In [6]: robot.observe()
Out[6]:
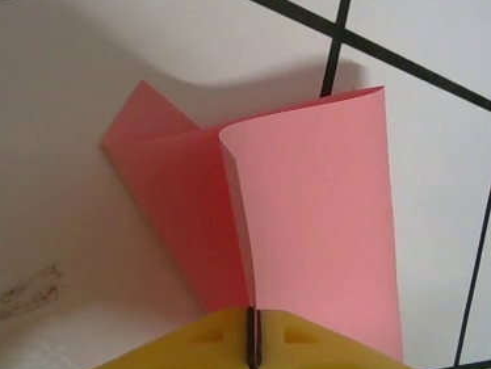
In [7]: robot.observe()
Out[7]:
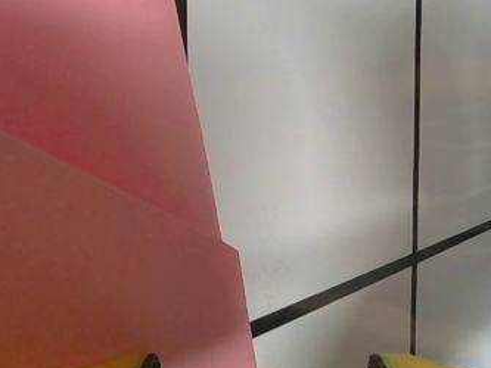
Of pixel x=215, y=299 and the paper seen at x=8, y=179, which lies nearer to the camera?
the paper seen at x=8, y=179

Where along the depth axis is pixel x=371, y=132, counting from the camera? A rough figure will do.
around 16 cm

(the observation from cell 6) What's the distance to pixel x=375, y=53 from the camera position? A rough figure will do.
around 14 cm

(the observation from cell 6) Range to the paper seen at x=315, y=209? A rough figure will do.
around 12 cm

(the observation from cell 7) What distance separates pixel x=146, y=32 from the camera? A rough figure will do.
around 10 cm

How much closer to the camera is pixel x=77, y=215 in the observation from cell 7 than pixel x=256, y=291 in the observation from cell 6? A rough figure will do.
3 cm

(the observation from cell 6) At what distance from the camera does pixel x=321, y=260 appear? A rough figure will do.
around 13 cm

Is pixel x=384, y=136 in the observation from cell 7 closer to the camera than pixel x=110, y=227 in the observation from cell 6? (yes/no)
no

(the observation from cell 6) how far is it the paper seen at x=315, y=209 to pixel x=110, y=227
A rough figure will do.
around 5 cm

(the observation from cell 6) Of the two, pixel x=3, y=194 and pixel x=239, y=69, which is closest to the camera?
pixel x=3, y=194

